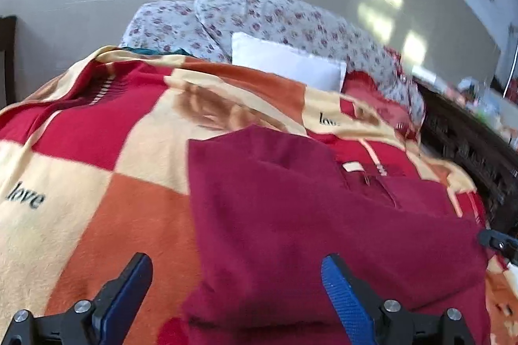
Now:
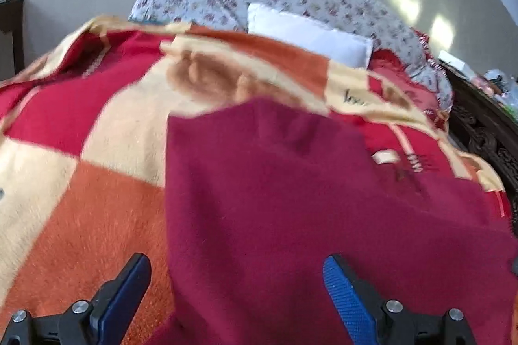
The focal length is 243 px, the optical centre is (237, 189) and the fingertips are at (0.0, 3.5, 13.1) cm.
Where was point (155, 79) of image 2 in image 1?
[165, 107]
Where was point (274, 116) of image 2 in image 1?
[264, 139]
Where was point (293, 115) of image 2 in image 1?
[277, 137]
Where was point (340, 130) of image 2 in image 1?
[315, 148]
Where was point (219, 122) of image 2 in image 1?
[224, 144]
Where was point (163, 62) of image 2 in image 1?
[169, 93]
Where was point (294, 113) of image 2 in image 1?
[278, 135]
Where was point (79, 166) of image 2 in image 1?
[114, 177]
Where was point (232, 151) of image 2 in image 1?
[236, 165]
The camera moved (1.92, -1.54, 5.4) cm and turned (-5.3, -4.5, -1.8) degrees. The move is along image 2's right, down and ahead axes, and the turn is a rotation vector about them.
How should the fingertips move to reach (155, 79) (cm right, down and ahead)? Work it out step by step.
In image 1: (165, 107)
Lens distortion: too large to triangulate
Depth by eye: about 21.4 cm
Right of the camera: about -8.1 cm
Down from the camera: about -11.0 cm
Offset = (right, down, depth) - fingertips = (-8.1, -11.0, 21.4) - (0.0, 3.5, 13.1) = (-8.1, -14.5, 8.3) cm
Is that point where the fingertips would close? no
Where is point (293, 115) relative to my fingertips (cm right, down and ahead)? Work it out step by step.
In image 1: (277, 137)
Lens distortion: small
With the camera's turn undone = (277, 137) rotated by (5.3, 4.5, 1.8) degrees = (300, 114)
Parallax in x = 300 - 293 = 7 px, too small to triangulate
Depth by eye: about 16.7 cm
Right of the camera: about 4.0 cm
Down from the camera: about -5.3 cm
Offset = (right, down, depth) - fingertips = (4.0, -5.3, 16.7) - (0.0, 3.5, 13.1) = (4.0, -8.8, 3.6) cm
Is that point where the fingertips would close? no
